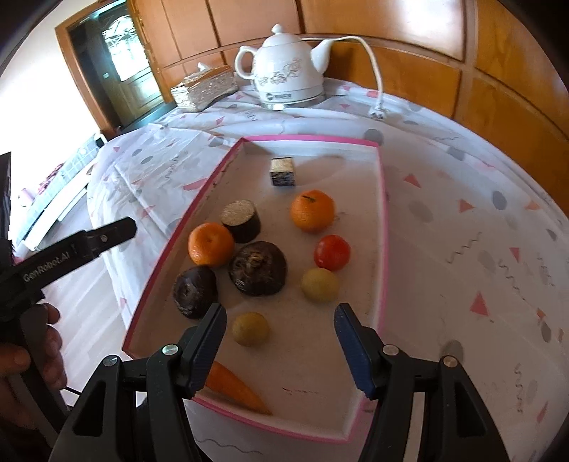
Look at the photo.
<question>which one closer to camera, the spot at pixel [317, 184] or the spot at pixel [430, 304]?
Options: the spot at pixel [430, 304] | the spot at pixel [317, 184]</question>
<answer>the spot at pixel [430, 304]</answer>
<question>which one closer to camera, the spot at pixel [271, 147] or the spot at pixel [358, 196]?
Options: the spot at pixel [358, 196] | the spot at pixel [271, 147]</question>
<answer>the spot at pixel [358, 196]</answer>
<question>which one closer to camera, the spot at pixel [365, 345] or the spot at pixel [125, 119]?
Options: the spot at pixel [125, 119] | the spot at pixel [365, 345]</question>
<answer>the spot at pixel [365, 345]</answer>
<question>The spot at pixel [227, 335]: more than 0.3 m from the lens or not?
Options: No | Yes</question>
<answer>No</answer>
